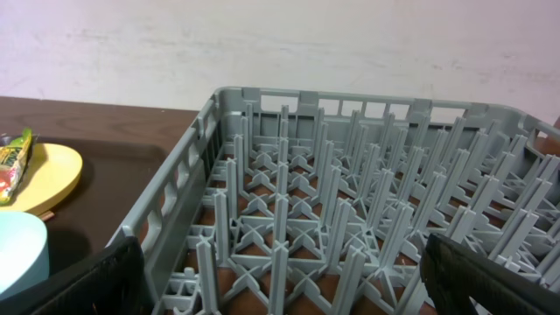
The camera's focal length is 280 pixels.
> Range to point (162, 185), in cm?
Depth: 24.1 centimeters.
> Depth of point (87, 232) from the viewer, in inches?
Estimated at 12.2 inches.
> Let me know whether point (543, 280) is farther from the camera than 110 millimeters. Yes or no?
yes
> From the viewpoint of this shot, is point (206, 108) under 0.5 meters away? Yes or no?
yes
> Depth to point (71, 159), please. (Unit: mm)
I'd say 394 millimeters.
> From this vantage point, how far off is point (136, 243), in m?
0.092 meters or so.
